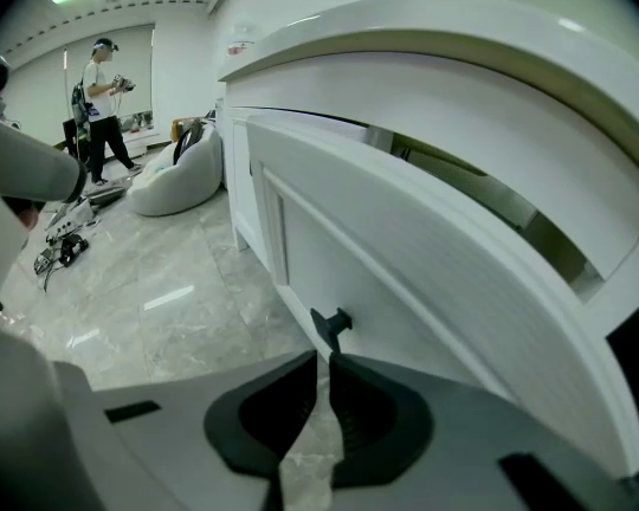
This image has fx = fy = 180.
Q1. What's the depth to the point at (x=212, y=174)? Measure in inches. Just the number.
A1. 45.8

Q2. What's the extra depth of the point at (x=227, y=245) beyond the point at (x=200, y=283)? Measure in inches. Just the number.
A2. 7.8

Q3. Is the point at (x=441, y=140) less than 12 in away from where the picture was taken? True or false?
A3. true

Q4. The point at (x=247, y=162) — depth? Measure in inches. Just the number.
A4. 19.3

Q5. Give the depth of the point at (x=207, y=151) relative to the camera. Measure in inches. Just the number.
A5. 40.3

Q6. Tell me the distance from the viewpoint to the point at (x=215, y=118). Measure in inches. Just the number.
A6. 43.7

